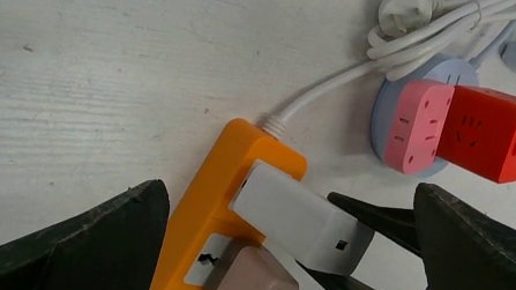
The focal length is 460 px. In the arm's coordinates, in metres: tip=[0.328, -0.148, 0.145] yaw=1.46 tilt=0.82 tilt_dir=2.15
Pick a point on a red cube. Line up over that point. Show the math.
Red cube: at (500, 132)
Where the gripper would land: (145, 100)
Gap right in the image ≈ 0.222 m
Gap up in the image ≈ -0.047 m
Image right, in the arm's axes = (cos(yaw), sin(yaw)) = (cos(1.46), sin(1.46)) = (0.111, 0.994)
Image up, in the arm's axes = (-sin(yaw), cos(yaw)) = (-0.994, 0.111)
Move = gap right × image right + gap up × image up = 0.222 × (0.111, 0.994) + (-0.047) × (-0.994, 0.111) = (0.071, 0.215) m
New position = tip + move = (0.328, -0.148) + (0.071, 0.215) = (0.399, 0.067) m
Distance to move = √(0.071² + 0.215²) = 0.226 m
Already lined up (within 0.02 m)? 0.226 ≥ 0.02, so no
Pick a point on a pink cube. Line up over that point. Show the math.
Pink cube: at (418, 127)
Where the gripper would land: (145, 100)
Gap right in the image ≈ 0.159 m
Gap up in the image ≈ -0.037 m
Image right, in the arm's axes = (cos(yaw), sin(yaw)) = (cos(1.46), sin(1.46)) = (0.111, 0.994)
Image up, in the arm's axes = (-sin(yaw), cos(yaw)) = (-0.994, 0.111)
Move = gap right × image right + gap up × image up = 0.159 × (0.111, 0.994) + (-0.037) × (-0.994, 0.111) = (0.054, 0.154) m
New position = tip + move = (0.328, -0.148) + (0.054, 0.154) = (0.382, 0.006) m
Distance to move = √(0.054² + 0.154²) = 0.163 m
Already lined up (within 0.02 m)? 0.163 ≥ 0.02, so no
